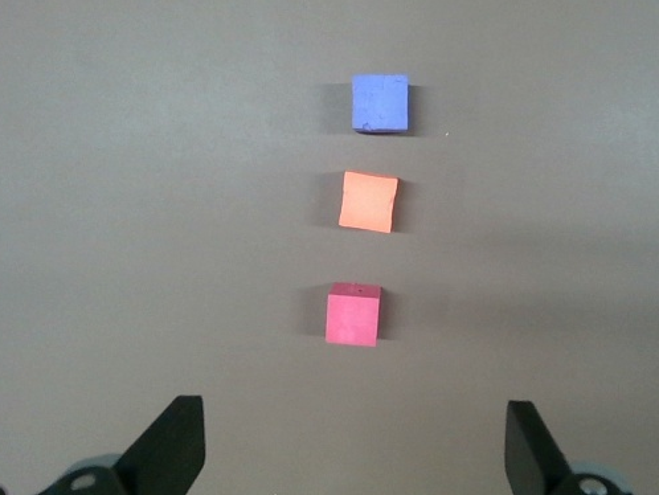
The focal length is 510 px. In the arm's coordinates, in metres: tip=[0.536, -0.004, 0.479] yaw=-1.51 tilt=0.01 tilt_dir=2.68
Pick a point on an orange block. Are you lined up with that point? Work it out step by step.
Orange block: at (367, 191)
Going straight down, the gripper lands at: (381, 248)
Offset right in the image ≈ -0.016 m
Offset up in the image ≈ 0.073 m
Image right, in the arm's axes = (cos(yaw), sin(yaw)) = (cos(-1.51), sin(-1.51)) = (0.061, -0.998)
Image up, in the arm's axes = (-sin(yaw), cos(yaw)) = (0.998, 0.061)
Move = offset right * image right + offset up * image up = -0.016 * (0.061, -0.998) + 0.073 * (0.998, 0.061) = (0.072, 0.020) m
Goal = tip + move = (0.536, -0.004) + (0.072, 0.020) = (0.608, 0.016) m
Length of the move = sqrt(0.072^2 + 0.020^2) = 0.075 m
Lined up (within 0.02 m)? 0.075 >= 0.02, so no
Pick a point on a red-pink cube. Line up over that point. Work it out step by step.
Red-pink cube: at (352, 302)
Going straight down, the gripper lands at: (381, 248)
Offset right in the image ≈ -0.034 m
Offset up in the image ≈ -0.056 m
Image right, in the arm's axes = (cos(yaw), sin(yaw)) = (cos(-1.51), sin(-1.51)) = (0.061, -0.998)
Image up, in the arm's axes = (-sin(yaw), cos(yaw)) = (0.998, 0.061)
Move = offset right * image right + offset up * image up = -0.034 * (0.061, -0.998) + (-0.056) * (0.998, 0.061) = (-0.058, 0.031) m
Goal = tip + move = (0.536, -0.004) + (-0.058, 0.031) = (0.478, 0.027) m
Length of the move = sqrt((-0.058)^2 + 0.031^2) = 0.066 m
Lined up to begin with (within 0.02 m)? 0.066 >= 0.02, so no
